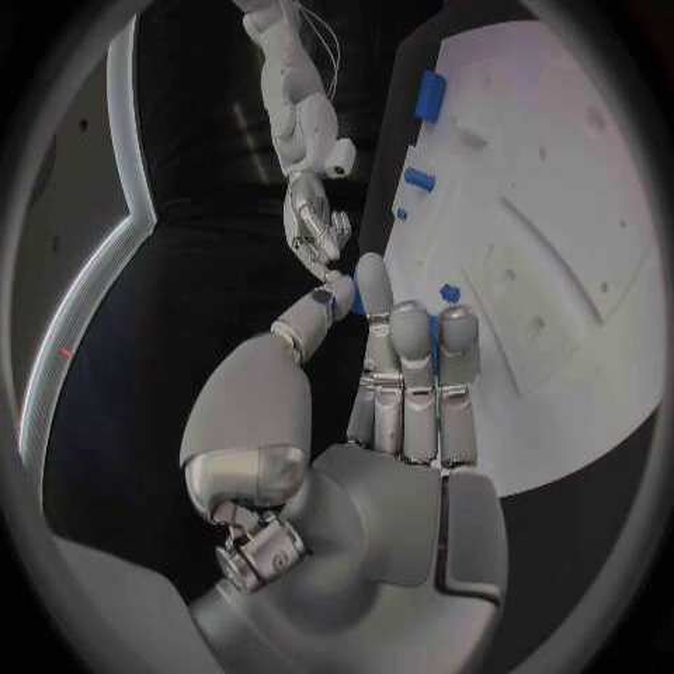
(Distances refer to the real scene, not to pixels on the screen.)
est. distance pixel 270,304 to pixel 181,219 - 142cm.
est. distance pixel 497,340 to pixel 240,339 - 92cm.
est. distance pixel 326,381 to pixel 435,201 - 70cm.
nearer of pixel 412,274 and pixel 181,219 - Pixel 412,274.
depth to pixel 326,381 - 81cm.
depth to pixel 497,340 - 12cm.
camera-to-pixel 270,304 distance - 98cm.
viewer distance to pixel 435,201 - 20cm.
